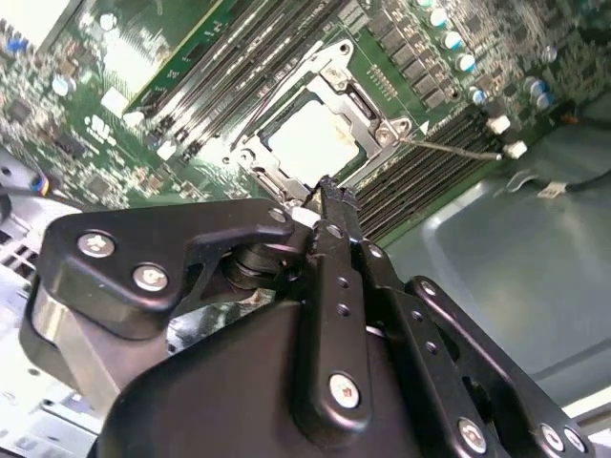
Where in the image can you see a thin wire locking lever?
(453,147)

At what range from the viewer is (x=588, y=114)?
8.37 inches

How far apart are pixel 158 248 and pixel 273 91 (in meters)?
0.158

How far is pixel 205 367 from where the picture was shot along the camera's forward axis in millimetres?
62

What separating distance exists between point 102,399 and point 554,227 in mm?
202

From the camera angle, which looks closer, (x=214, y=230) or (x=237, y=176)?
(x=214, y=230)

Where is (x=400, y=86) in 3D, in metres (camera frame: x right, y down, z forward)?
(0.054, -0.079, 0.212)

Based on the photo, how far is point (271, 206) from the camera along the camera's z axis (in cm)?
11.8

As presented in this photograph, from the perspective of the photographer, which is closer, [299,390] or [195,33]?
[299,390]

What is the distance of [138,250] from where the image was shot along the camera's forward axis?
0.243 ft

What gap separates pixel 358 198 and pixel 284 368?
0.187 metres

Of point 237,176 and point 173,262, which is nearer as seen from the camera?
point 173,262

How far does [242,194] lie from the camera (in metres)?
0.247

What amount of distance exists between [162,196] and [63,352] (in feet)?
0.618

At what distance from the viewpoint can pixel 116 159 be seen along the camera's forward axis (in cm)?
23.3

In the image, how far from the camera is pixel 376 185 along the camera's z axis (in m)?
0.242

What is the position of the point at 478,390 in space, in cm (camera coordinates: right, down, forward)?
(4.5, 4.2, 9.6)

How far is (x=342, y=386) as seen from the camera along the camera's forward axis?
6.3 centimetres
